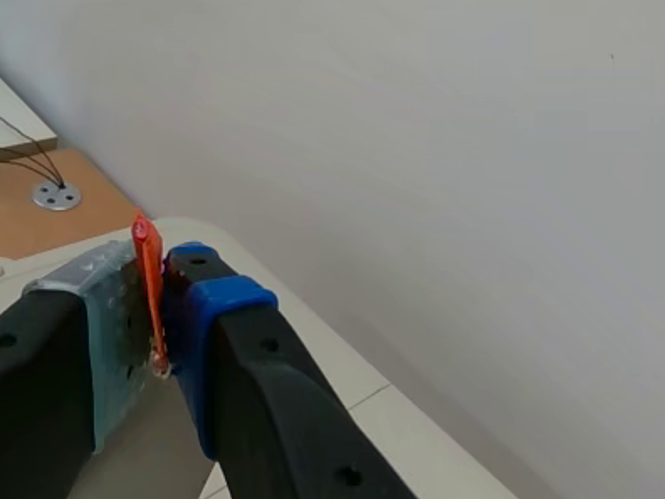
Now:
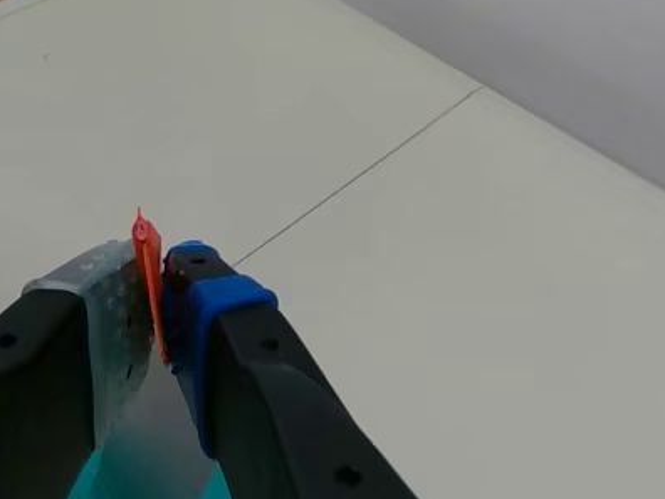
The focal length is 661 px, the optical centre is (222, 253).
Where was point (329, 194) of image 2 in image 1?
hidden
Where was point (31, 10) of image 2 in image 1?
[52, 268]
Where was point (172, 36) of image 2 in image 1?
hidden
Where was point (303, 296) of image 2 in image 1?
out of view
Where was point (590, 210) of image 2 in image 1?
out of view
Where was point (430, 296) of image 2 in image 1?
out of view
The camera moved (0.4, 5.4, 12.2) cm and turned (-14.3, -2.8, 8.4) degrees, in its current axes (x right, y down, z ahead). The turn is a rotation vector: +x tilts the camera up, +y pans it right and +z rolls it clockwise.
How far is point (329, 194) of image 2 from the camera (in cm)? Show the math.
Match in image 1: hidden, so can't triangulate
Depth: about 35.5 cm
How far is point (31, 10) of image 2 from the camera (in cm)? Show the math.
Match in image 1: (52, 268)
Lens distortion: small
Without the rotation = (52, 268) rotated by (14.3, 2.8, -8.4) degrees = (75, 125)
Shift in y = 125 - 10 = 115 px
Pixels from centre = 125 - 253 = -128 px
Depth = (focal length * move down - pixels from centre * move ahead) / shift = (661 * 5.4 - (-128) * 12.2) / 115 = (3569.4 - (-1561.6)) / 115 = 5131 / 115 = 44.6 cm
